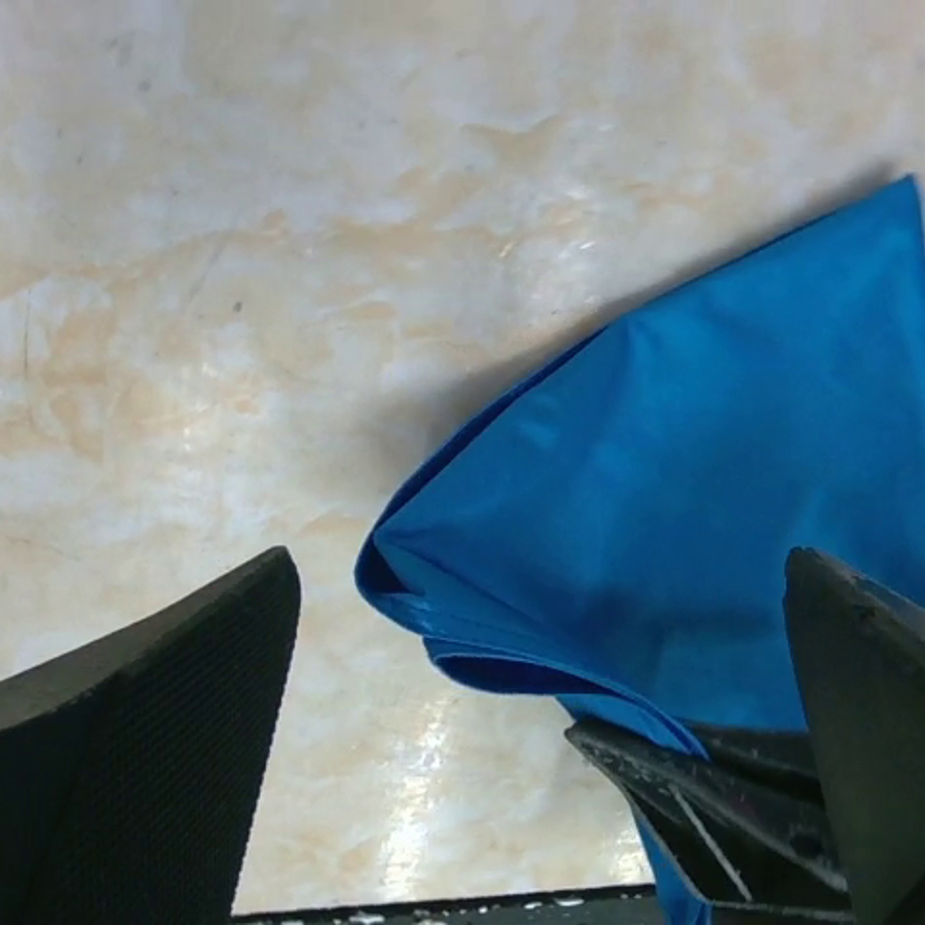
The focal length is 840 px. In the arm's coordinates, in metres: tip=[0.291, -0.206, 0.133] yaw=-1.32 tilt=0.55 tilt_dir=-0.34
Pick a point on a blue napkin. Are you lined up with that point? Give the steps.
Blue napkin: at (729, 434)
Where the gripper would land: (415, 373)
Gap right in the image ~ 0.109 m
Gap up in the image ~ -0.032 m
Image right, in the arm's axes = (cos(yaw), sin(yaw)) = (cos(-1.32), sin(-1.32)) = (0.248, -0.969)
Image up, in the arm's axes = (-sin(yaw), cos(yaw)) = (0.969, 0.248)
Move = gap right * image right + gap up * image up = 0.109 * (0.248, -0.969) + (-0.032) * (0.969, 0.248) = (-0.004, -0.114) m
Goal = tip + move = (0.291, -0.206) + (-0.004, -0.114) = (0.287, -0.320) m
Length of the move = sqrt((-0.004)**2 + (-0.114)**2) = 0.114 m
Lined up (within 0.02 m)? 0.114 >= 0.02, so no
